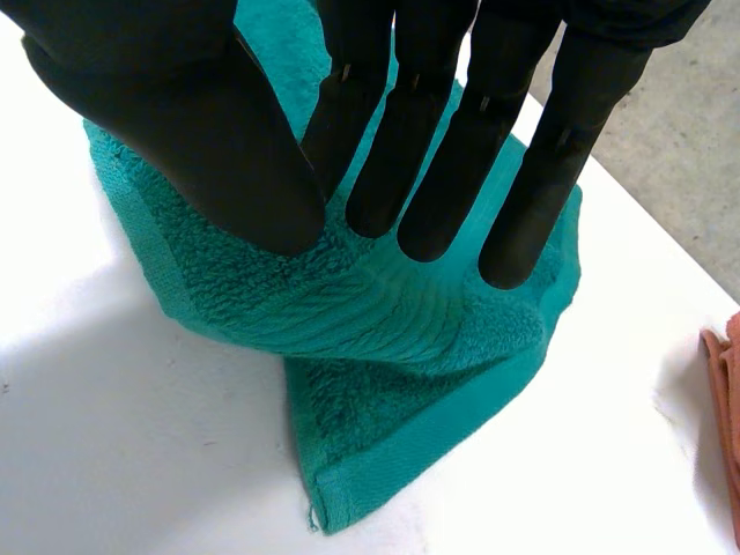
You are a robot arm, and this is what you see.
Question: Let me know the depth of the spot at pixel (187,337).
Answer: Roughly 13.5 cm from the viewpoint.

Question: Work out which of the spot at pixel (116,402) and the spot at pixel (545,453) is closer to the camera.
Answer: It's the spot at pixel (116,402).

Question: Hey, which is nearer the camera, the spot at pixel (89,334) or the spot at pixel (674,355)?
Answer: The spot at pixel (89,334) is closer to the camera.

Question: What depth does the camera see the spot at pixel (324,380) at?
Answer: About 14.9 cm.

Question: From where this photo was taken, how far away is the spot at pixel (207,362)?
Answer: The camera is 13.4 cm from the spot at pixel (207,362).

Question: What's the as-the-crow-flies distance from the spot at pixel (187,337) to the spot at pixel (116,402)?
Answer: The distance is about 2.7 cm.

